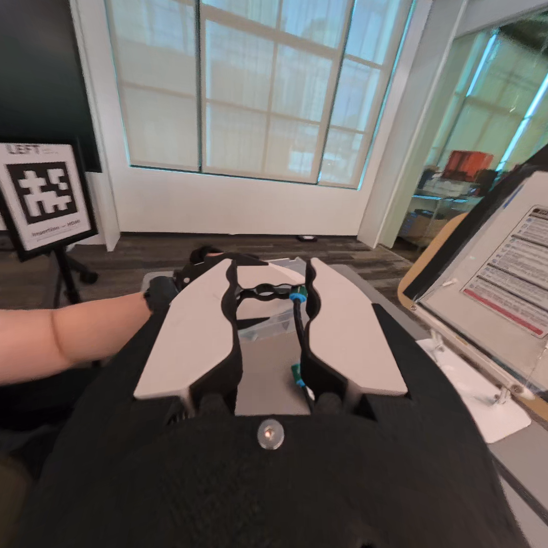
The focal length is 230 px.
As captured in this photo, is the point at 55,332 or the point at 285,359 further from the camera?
the point at 285,359

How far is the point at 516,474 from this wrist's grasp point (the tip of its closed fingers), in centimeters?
55.0

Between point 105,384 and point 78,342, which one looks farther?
point 78,342

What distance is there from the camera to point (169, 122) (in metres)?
2.345

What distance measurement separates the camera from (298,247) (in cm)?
308.7

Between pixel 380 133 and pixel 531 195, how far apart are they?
335.5cm

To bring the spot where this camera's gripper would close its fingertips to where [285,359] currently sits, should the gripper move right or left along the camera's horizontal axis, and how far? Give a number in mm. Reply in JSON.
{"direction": "right", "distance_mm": 26}

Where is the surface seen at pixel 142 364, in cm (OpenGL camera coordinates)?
(-4.0, -2.7, -6.9)

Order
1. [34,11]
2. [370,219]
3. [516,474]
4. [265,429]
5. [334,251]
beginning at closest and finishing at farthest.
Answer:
[265,429], [516,474], [34,11], [334,251], [370,219]

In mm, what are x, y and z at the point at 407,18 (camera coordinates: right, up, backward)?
(1502, 2875, -2583)

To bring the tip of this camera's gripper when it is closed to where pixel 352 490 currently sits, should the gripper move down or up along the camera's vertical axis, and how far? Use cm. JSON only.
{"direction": "down", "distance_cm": 4.7}

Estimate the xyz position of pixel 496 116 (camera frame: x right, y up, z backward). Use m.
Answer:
(3.512, 2.480, -3.630)

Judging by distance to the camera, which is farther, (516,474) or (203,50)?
(203,50)

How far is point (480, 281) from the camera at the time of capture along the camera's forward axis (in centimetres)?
41.9

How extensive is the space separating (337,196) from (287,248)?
3.695 feet

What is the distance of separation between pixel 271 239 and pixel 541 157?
113.26 inches

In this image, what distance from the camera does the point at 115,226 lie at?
2428 millimetres

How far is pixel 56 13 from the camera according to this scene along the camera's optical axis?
2.817 ft

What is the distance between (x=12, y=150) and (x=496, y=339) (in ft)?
3.547

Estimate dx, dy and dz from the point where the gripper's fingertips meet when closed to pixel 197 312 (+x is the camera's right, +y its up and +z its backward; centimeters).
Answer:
(-2.8, -2.2, 5.6)

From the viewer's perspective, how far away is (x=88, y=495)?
42mm

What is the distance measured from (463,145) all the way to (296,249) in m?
3.301

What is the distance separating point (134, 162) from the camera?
2.397 m

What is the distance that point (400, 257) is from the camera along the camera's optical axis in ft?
10.827

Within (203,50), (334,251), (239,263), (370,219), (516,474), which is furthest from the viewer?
(370,219)

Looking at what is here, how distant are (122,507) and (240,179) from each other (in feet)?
9.925

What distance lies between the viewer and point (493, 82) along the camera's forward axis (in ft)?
10.849
